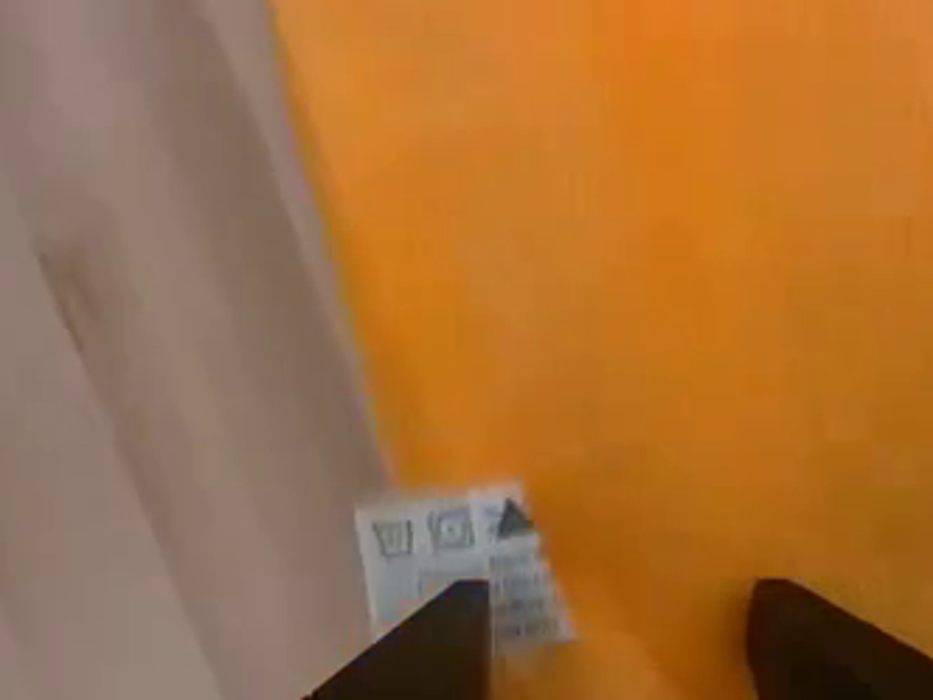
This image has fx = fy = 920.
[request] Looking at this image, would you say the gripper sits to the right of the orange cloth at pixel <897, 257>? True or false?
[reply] false
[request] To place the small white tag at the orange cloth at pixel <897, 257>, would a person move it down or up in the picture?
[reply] up
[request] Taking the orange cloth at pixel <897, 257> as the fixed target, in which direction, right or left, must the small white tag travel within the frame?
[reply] right
